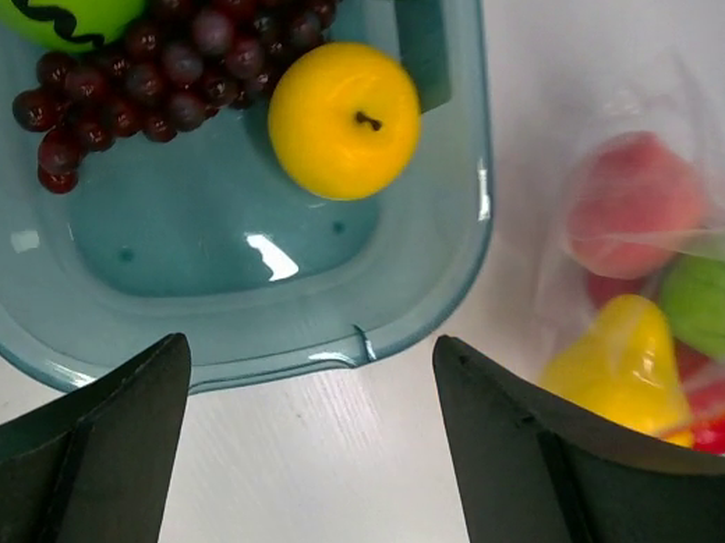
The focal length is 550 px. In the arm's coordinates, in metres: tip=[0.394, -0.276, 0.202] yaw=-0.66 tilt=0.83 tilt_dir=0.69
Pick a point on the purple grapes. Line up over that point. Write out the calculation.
Purple grapes: pixel (154, 67)
Going straight down, the gripper lands at: (246, 293)
Error right in the picture ≈ -0.050 m
Error up in the picture ≈ 0.115 m
Picture right, in the arm's axes = (cos(yaw), sin(yaw)) = (cos(-0.66), sin(-0.66)) = (0.790, -0.613)
Picture up, in the arm's axes = (-sin(yaw), cos(yaw)) = (0.613, 0.790)
Move = error right × picture right + error up × picture up = -0.050 × (0.790, -0.613) + 0.115 × (0.613, 0.790) = (0.031, 0.122) m
Goal = tip + move = (0.394, -0.276) + (0.031, 0.122) = (0.425, -0.154) m
Distance to move = √(0.031² + 0.122²) = 0.126 m
Lined up before the move (within 0.02 m)? 0.126 ≥ 0.02, so no
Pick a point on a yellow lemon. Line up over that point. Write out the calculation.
Yellow lemon: pixel (342, 120)
Going straight down, the gripper lands at: (246, 293)
Error right in the picture ≈ 0.039 m
Error up in the picture ≈ 0.091 m
Picture right, in the arm's axes = (cos(yaw), sin(yaw)) = (cos(-0.66), sin(-0.66)) = (0.790, -0.613)
Picture up, in the arm's axes = (-sin(yaw), cos(yaw)) = (0.613, 0.790)
Move = error right × picture right + error up × picture up = 0.039 × (0.790, -0.613) + 0.091 × (0.613, 0.790) = (0.087, 0.048) m
Goal = tip + move = (0.394, -0.276) + (0.087, 0.048) = (0.481, -0.228) m
Distance to move = √(0.087² + 0.048²) = 0.099 m
Lined up before the move (within 0.02 m)? 0.099 ≥ 0.02, so no
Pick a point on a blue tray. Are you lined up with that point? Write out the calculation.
Blue tray: pixel (0, 290)
Going straight down, the gripper lands at: (246, 293)
Error right in the picture ≈ -0.113 m
Error up in the picture ≈ 0.010 m
Picture right, in the arm's axes = (cos(yaw), sin(yaw)) = (cos(-0.66), sin(-0.66)) = (0.790, -0.613)
Picture up, in the arm's axes = (-sin(yaw), cos(yaw)) = (0.613, 0.790)
Move = error right × picture right + error up × picture up = -0.113 × (0.790, -0.613) + 0.010 × (0.613, 0.790) = (-0.083, 0.077) m
Goal = tip + move = (0.394, -0.276) + (-0.083, 0.077) = (0.311, -0.199) m
Distance to move = √((-0.083)² + 0.077²) = 0.113 m
Lined up (within 0.02 m)? 0.113 ≥ 0.02, so no
